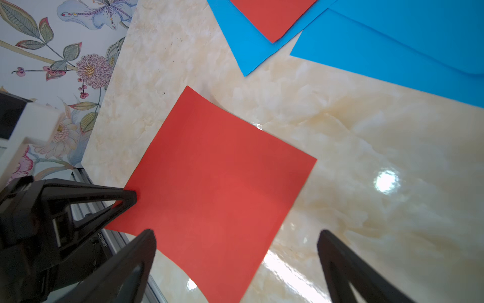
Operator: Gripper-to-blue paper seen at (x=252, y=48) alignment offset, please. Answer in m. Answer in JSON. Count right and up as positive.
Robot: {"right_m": 0.019, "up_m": 0.096}
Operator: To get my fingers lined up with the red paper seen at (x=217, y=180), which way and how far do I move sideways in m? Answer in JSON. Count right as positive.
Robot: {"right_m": -0.026}
